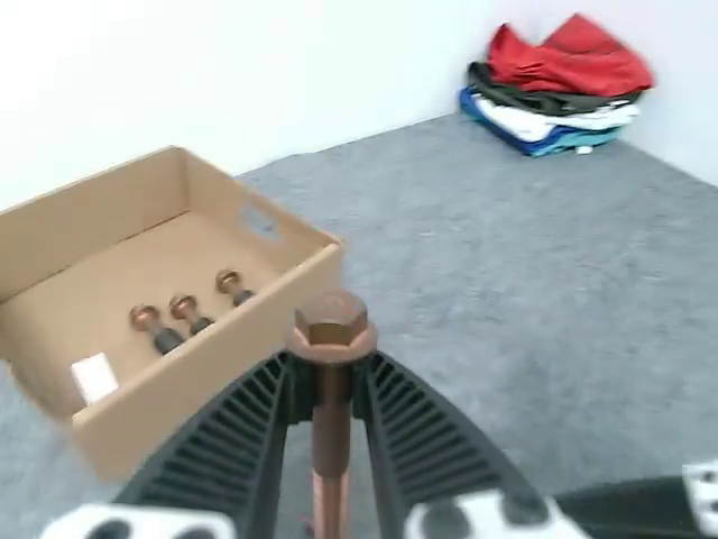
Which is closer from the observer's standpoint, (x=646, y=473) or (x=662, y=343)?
(x=646, y=473)

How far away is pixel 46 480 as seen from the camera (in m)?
0.281

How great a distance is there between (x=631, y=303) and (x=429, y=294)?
17.1 centimetres

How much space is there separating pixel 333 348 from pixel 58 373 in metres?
0.286

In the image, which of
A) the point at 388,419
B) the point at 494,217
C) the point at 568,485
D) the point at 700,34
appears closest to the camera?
the point at 388,419

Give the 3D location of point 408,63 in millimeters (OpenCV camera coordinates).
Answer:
(60, -239, 589)

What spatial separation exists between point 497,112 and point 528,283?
0.270 meters

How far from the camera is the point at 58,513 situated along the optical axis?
26.9cm

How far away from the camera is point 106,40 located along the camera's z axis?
392 millimetres

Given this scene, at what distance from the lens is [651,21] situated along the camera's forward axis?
58.4cm

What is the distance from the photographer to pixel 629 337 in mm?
397

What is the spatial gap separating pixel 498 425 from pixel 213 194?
0.292m

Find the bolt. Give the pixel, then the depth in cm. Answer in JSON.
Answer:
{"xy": [331, 327], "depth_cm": 11.6}

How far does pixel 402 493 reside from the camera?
0.271 ft

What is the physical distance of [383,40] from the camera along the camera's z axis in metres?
0.549

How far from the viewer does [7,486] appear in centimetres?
27.6

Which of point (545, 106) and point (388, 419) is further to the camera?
point (545, 106)

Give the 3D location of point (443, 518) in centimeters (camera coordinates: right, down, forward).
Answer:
(1.3, 3.6, 7.3)
